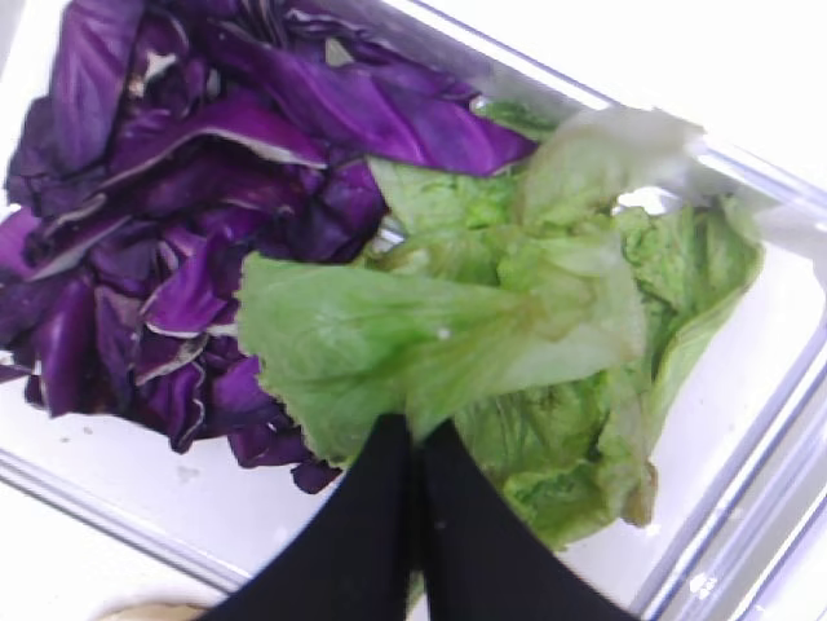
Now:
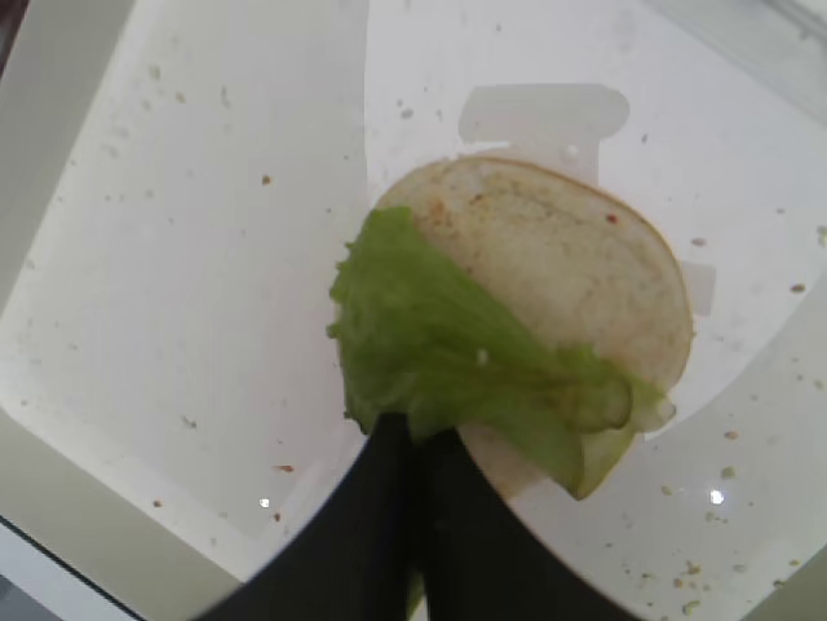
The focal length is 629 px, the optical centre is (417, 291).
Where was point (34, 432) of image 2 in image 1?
out of view
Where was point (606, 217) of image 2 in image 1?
out of view
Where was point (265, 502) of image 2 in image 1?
out of view
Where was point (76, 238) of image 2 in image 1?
out of view
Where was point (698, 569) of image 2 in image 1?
out of view
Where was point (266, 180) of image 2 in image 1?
out of view
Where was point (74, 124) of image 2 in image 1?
out of view
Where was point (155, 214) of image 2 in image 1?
out of view
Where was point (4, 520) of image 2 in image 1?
out of view
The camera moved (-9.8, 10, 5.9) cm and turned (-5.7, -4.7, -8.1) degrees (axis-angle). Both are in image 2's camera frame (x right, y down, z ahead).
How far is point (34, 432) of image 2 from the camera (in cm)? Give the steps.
In image 1: out of view, so can't triangulate
Depth by eye ≈ 21.1 cm
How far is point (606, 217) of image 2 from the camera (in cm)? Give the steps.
In image 1: out of view, so can't triangulate
Depth by eye ≈ 14.6 cm
